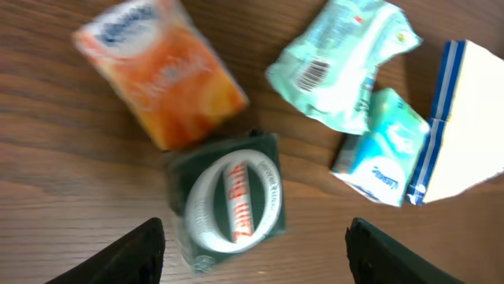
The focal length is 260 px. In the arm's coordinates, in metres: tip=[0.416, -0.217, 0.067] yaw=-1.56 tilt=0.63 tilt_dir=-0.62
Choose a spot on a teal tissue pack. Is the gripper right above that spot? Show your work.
Teal tissue pack: at (375, 164)
Going straight down, the gripper lands at: (219, 209)
Gap right in the image ≈ 0.109 m
Gap up in the image ≈ 0.023 m
Image right, in the arm's axes = (cos(yaw), sin(yaw)) = (cos(-1.56), sin(-1.56)) = (0.011, -1.000)
Image up, in the arm's axes = (-sin(yaw), cos(yaw)) = (1.000, 0.011)
Move = gap right × image right + gap up × image up = 0.109 × (0.011, -1.000) + 0.023 × (1.000, 0.011) = (0.024, -0.109) m
Goal = tip + move = (0.416, -0.217) + (0.024, -0.109) = (0.440, -0.326) m
Distance to move = √(0.024² + (-0.109)²) = 0.112 m
Lined up (within 0.02 m)? 0.112 ≥ 0.02, so no
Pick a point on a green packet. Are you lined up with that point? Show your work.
Green packet: at (224, 177)
Going straight down, the gripper lands at: (219, 209)
Gap right in the image ≈ 0.003 m
Gap up in the image ≈ 0.017 m
Image right, in the arm's axes = (cos(yaw), sin(yaw)) = (cos(-1.56), sin(-1.56)) = (0.011, -1.000)
Image up, in the arm's axes = (-sin(yaw), cos(yaw)) = (1.000, 0.011)
Move = gap right × image right + gap up × image up = 0.003 × (0.011, -1.000) + 0.017 × (1.000, 0.011) = (0.017, -0.003) m
Goal = tip + move = (0.416, -0.217) + (0.017, -0.003) = (0.433, -0.220) m
Distance to move = √(0.017² + (-0.003)²) = 0.017 m
Lined up (within 0.02 m)? 0.017 < 0.02, so yes
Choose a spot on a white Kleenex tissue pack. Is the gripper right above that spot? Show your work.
White Kleenex tissue pack: at (461, 160)
Going straight down, the gripper lands at: (219, 209)
Gap right in the image ≈ 0.191 m
Gap up in the image ≈ 0.025 m
Image right, in the arm's axes = (cos(yaw), sin(yaw)) = (cos(-1.56), sin(-1.56)) = (0.011, -1.000)
Image up, in the arm's axes = (-sin(yaw), cos(yaw)) = (1.000, 0.011)
Move = gap right × image right + gap up × image up = 0.191 × (0.011, -1.000) + 0.025 × (1.000, 0.011) = (0.027, -0.191) m
Goal = tip + move = (0.416, -0.217) + (0.027, -0.191) = (0.443, -0.408) m
Distance to move = √(0.027² + (-0.191)²) = 0.193 m
Lined up (within 0.02 m)? 0.193 ≥ 0.02, so no
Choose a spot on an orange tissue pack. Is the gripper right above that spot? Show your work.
Orange tissue pack: at (142, 43)
Going straight down, the gripper lands at: (219, 209)
Gap right in the image ≈ -0.039 m
Gap up in the image ≈ 0.080 m
Image right, in the arm's axes = (cos(yaw), sin(yaw)) = (cos(-1.56), sin(-1.56)) = (0.011, -1.000)
Image up, in the arm's axes = (-sin(yaw), cos(yaw)) = (1.000, 0.011)
Move = gap right × image right + gap up × image up = -0.039 × (0.011, -1.000) + 0.080 × (1.000, 0.011) = (0.080, 0.040) m
Goal = tip + move = (0.416, -0.217) + (0.080, 0.040) = (0.496, -0.177) m
Distance to move = √(0.080² + 0.040²) = 0.089 m
Lined up (within 0.02 m)? 0.089 ≥ 0.02, so no
